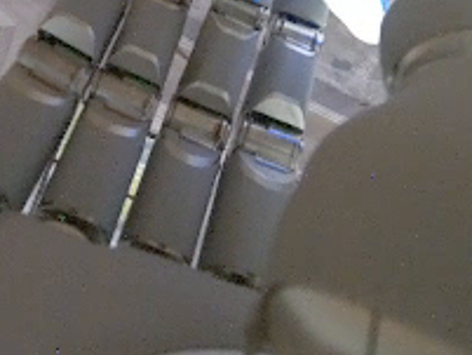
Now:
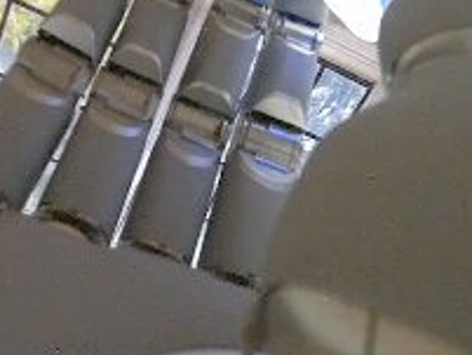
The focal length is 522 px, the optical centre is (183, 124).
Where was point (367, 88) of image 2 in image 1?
hidden
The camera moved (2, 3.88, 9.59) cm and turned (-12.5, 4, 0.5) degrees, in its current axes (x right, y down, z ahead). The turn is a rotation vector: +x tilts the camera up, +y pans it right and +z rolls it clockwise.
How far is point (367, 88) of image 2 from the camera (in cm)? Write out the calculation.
Same point in image 1: hidden, so can't triangulate
Estimated depth ≈ 51.2 cm
